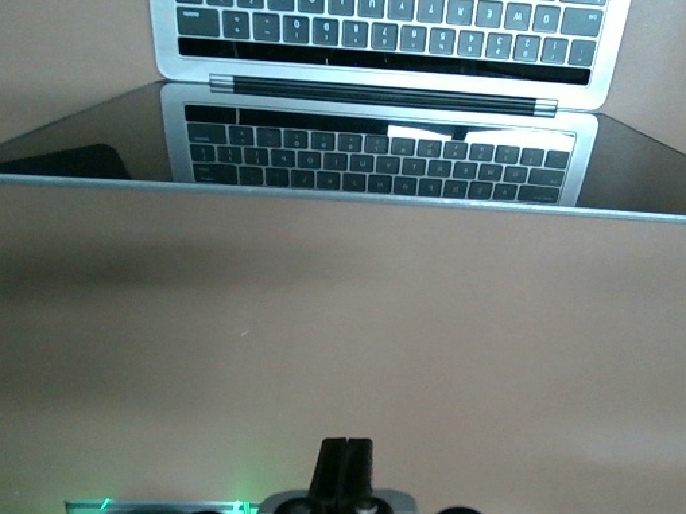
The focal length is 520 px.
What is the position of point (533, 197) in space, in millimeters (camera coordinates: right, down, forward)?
(68, -21, 182)

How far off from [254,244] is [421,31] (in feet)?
0.63

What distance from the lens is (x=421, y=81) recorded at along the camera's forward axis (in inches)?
13.72

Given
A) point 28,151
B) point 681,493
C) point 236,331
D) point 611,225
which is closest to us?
point 28,151

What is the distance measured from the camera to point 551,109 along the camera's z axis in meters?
0.35

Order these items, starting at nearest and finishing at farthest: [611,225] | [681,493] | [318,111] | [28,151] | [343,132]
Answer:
[28,151] → [343,132] → [318,111] → [611,225] → [681,493]

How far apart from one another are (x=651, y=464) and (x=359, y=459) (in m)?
0.50

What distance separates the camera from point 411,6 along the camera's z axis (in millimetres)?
329

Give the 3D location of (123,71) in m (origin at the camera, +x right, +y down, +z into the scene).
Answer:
(-0.144, -0.122, 0.356)

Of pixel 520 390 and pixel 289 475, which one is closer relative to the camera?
pixel 520 390

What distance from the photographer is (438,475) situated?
50.8 cm

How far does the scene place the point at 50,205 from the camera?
15.65 inches

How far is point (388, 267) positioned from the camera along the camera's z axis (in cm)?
41.2

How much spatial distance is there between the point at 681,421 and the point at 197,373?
45.7 cm

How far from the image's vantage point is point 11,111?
36.9 centimetres

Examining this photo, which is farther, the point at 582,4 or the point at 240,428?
the point at 240,428

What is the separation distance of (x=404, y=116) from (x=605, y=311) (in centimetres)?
24.6

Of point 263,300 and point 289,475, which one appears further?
point 289,475

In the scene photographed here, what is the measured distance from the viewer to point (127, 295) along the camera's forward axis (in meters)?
0.43

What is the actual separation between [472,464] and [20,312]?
0.42 meters

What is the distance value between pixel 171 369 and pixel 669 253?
1.398 ft

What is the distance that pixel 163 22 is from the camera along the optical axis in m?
0.34

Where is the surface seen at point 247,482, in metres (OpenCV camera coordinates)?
(-0.094, 0.223, 0.516)
